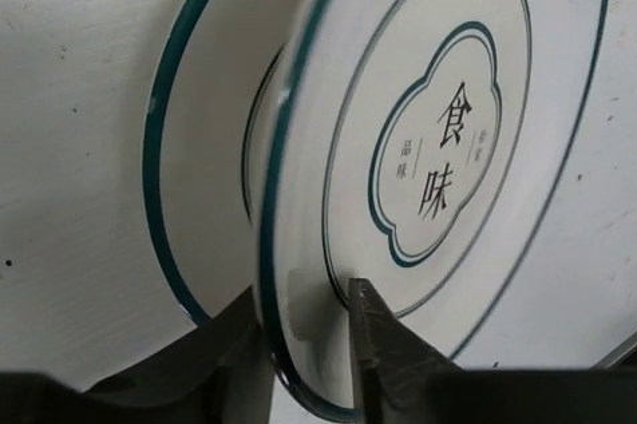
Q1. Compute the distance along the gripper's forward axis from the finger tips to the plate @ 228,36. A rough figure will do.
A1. About 52 millimetres

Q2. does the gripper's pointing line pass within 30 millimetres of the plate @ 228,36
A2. No

